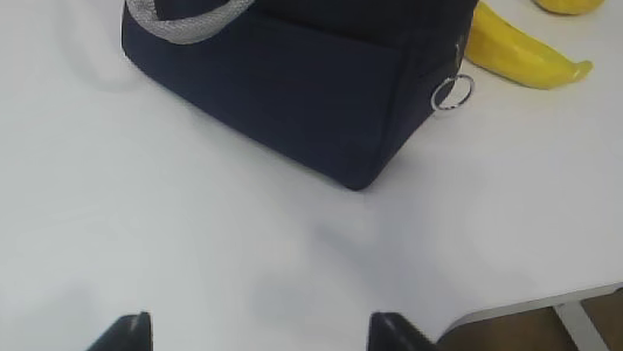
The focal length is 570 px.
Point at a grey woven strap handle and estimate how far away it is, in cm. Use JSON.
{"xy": [191, 29], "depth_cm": 30.6}
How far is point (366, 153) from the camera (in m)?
0.327
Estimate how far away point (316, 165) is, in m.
0.355
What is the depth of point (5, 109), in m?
0.383
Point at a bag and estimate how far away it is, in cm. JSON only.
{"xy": [323, 47], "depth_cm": 29.3}
